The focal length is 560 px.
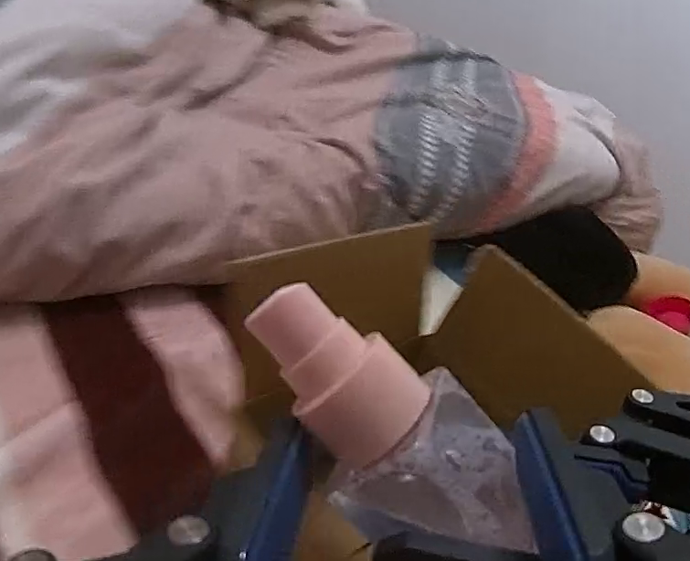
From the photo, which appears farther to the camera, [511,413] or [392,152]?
[392,152]

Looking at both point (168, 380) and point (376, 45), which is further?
point (376, 45)

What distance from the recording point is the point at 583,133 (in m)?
0.660

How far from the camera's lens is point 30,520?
270 millimetres

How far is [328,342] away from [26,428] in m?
0.304

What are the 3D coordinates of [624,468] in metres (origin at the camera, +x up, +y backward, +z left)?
(-0.048, -0.123, -0.069)

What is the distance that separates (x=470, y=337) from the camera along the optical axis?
316mm

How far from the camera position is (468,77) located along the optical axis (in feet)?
2.436

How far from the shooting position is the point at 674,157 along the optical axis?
5.585 ft

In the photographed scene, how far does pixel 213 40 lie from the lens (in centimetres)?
67.0

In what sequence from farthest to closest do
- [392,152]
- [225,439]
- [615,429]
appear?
[392,152], [225,439], [615,429]

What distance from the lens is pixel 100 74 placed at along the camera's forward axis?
47.0cm

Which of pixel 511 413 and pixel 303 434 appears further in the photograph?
pixel 511 413

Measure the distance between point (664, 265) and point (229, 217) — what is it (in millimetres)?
571

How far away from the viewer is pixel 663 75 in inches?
65.66

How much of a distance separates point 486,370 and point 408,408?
21.2 cm

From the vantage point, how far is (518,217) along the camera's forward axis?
63.0 cm

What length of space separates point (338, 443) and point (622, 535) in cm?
5.7

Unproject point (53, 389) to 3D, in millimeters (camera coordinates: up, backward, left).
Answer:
(-75, -348, 205)

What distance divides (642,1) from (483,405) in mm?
1997

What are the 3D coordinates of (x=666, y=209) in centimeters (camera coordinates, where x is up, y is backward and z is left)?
(26.0, -178.1, -115.9)

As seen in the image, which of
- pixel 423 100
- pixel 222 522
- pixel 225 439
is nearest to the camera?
pixel 222 522

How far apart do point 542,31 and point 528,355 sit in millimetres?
2108
